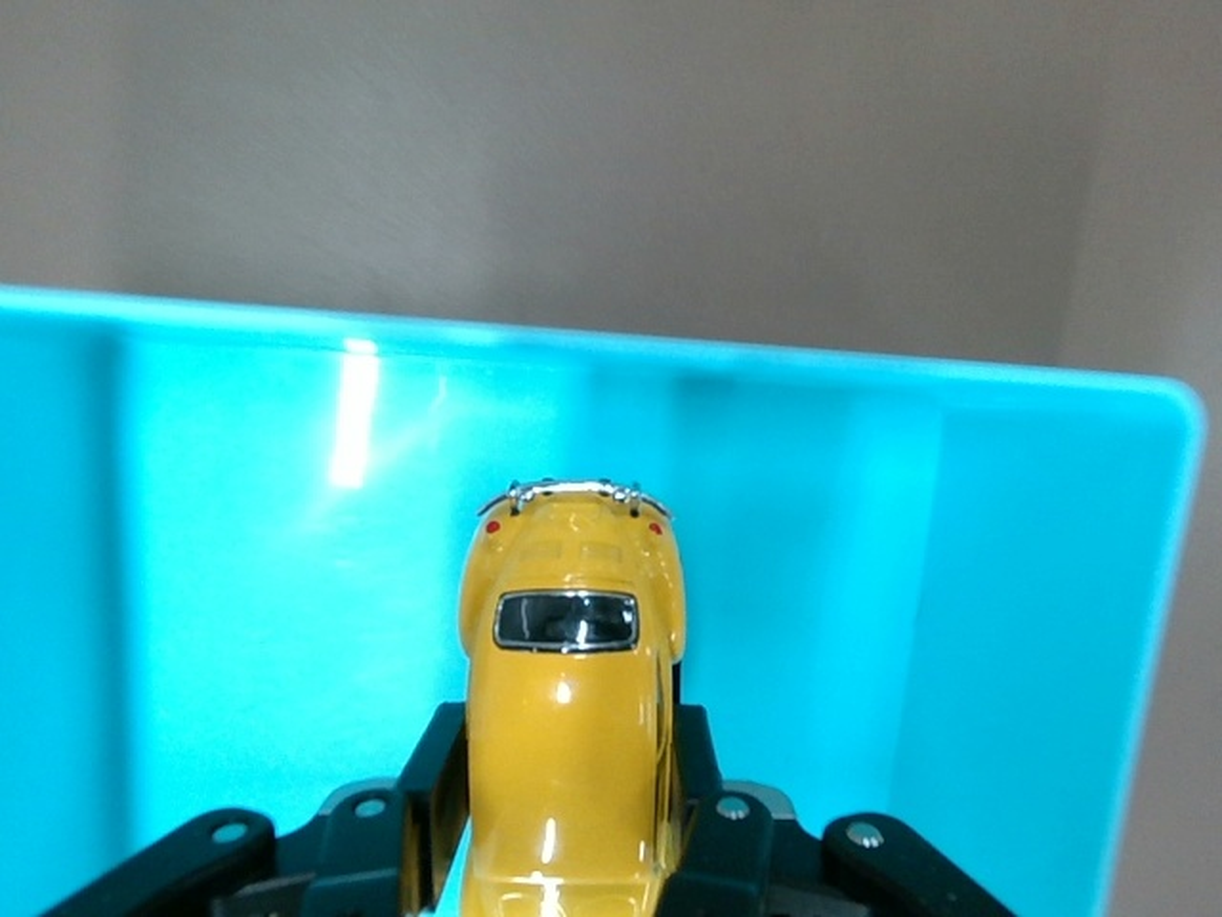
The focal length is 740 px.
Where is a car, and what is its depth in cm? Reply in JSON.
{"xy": [569, 606], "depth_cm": 13.4}
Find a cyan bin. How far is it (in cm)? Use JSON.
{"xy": [930, 545], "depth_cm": 28.6}
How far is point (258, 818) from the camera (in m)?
0.113
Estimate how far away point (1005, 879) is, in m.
0.237
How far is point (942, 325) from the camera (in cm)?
27.4
